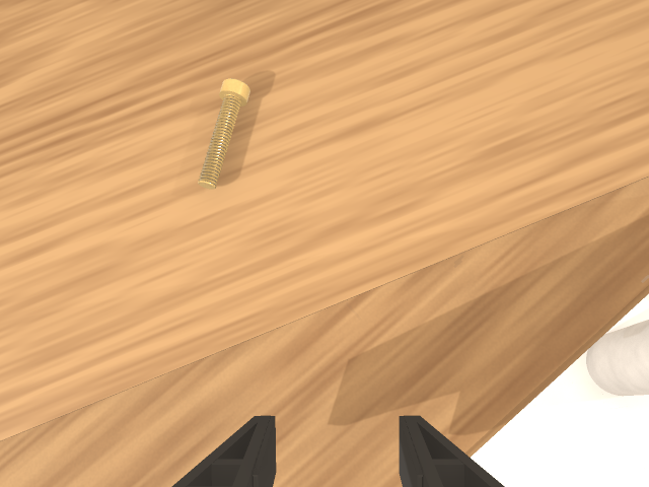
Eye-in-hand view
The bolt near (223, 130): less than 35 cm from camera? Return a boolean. true
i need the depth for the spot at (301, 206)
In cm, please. about 17.0 cm
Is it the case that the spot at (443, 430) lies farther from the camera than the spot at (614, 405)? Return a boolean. false
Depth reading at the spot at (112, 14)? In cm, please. about 20.0 cm
